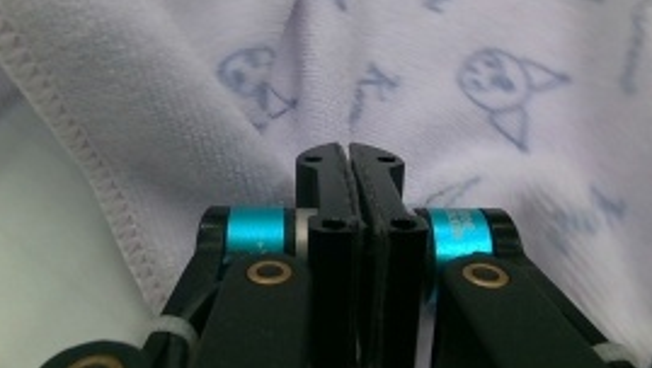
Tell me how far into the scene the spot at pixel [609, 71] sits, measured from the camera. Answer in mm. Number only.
135
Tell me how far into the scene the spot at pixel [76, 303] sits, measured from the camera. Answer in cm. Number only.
10.3
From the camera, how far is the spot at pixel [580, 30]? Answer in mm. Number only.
144
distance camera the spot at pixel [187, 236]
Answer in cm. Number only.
9.4
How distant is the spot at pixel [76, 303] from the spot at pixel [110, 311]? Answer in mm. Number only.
8
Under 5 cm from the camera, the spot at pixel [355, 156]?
No
